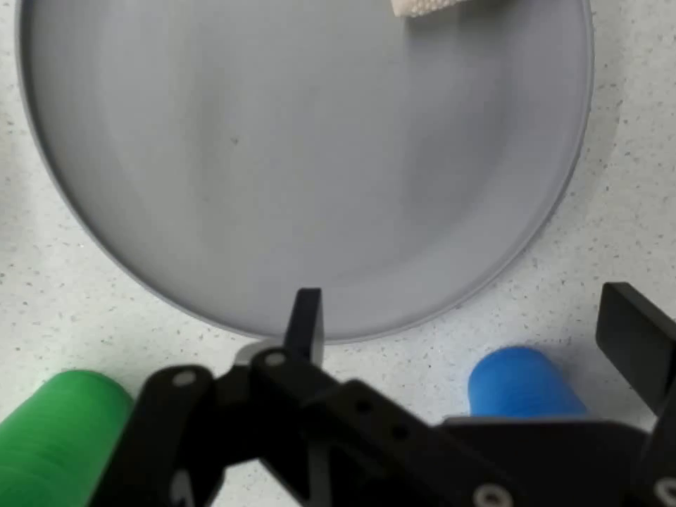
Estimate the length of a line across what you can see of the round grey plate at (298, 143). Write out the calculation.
Physical size ≈ 26.0 cm
Opposite edges: (51, 170), (571, 170)
Apparent size = 571 - 51 = 520 px
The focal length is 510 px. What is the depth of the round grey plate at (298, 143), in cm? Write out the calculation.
Depth = focal length · physical size / apparent size = 510 · 26.0 / 520 = 25.5 cm
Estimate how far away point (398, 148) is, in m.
0.26
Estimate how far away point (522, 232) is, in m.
0.28
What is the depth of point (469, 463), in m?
0.07
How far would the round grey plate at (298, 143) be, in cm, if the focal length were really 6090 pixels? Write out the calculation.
Depth = focal length · physical size / apparent size = 6090 · 26.0 / 520 = 304.5 cm
